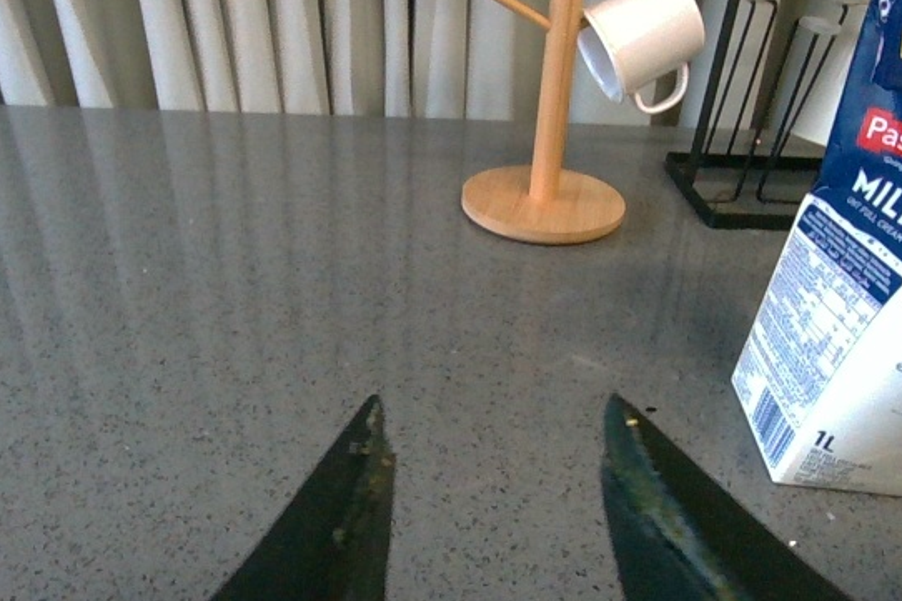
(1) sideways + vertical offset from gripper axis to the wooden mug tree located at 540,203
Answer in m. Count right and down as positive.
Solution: +0.082, +0.147
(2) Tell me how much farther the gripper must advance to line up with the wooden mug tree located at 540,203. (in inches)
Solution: 15.5
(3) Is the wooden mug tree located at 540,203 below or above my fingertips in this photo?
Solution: above
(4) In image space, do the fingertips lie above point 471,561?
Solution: yes
